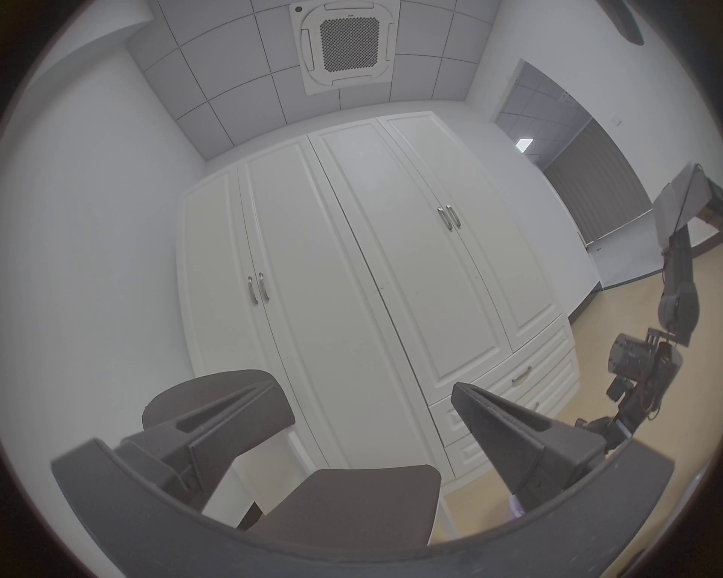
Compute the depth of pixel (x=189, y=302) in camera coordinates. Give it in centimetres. About 65.2 cm.
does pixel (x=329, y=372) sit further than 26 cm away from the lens Yes.
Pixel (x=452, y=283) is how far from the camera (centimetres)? About 68.1 cm.
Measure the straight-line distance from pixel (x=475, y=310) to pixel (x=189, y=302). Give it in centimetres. About 113.9 cm.
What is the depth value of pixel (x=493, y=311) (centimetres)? About 66.0 cm.
